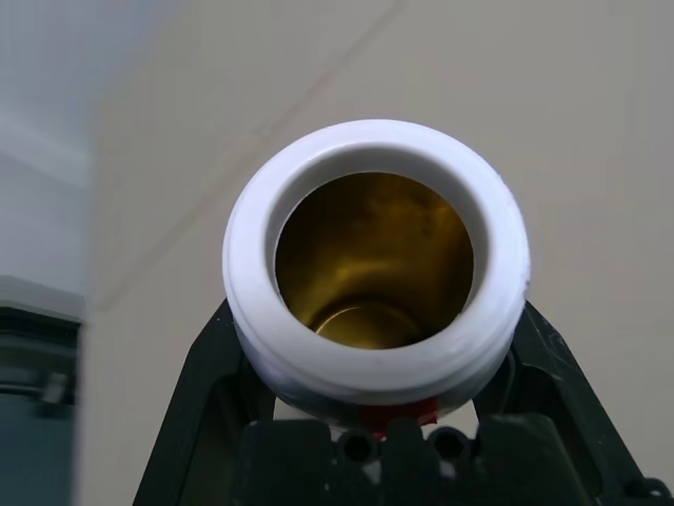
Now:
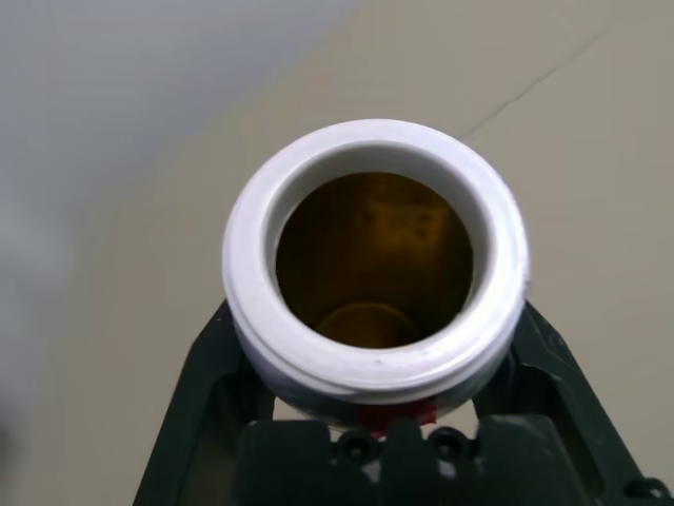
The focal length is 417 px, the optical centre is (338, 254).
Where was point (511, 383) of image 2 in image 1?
on the gripper
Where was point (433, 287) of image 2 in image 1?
on the gripper
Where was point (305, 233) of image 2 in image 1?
on the gripper
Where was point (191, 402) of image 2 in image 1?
on the gripper
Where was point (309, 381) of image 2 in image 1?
moved
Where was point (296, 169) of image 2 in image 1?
moved
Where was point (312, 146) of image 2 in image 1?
moved
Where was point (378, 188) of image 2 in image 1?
on the gripper
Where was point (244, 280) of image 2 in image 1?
moved
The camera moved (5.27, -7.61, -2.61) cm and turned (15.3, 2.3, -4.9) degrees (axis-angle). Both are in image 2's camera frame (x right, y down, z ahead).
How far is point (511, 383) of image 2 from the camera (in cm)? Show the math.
Match in image 1: it moves with the camera, so can't triangulate
Depth ≈ 8.2 cm
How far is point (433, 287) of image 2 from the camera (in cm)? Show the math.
Match in image 1: it moves with the camera, so can't triangulate
Depth ≈ 10.8 cm
